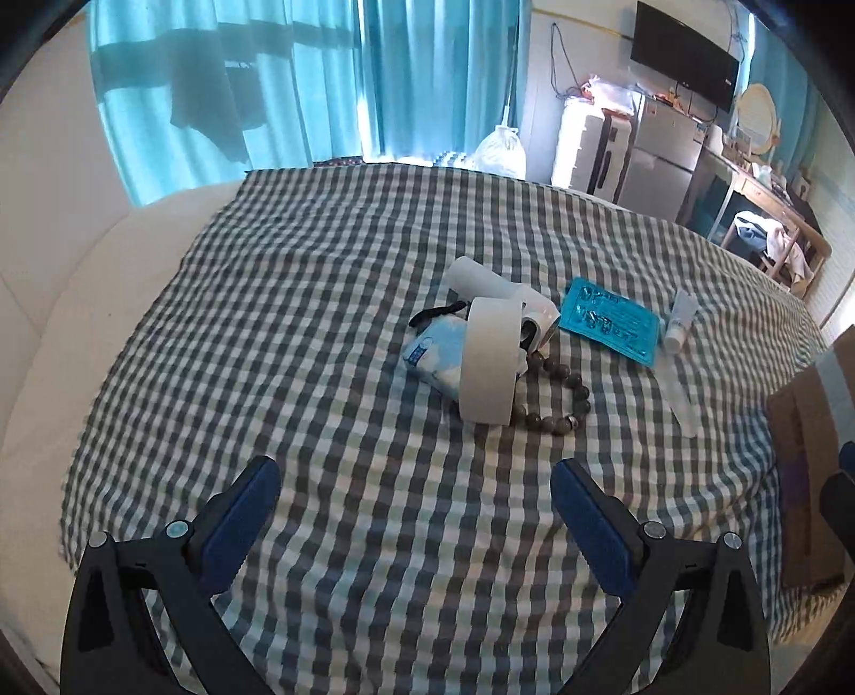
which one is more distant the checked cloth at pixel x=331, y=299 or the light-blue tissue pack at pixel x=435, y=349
the checked cloth

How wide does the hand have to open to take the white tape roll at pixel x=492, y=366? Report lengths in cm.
3.0 cm

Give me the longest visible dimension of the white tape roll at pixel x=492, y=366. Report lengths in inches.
2.9 in

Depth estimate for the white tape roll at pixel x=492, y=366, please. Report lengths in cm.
17.5 cm

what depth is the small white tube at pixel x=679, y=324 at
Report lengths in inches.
9.4 in

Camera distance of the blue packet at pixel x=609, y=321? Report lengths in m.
0.250 m

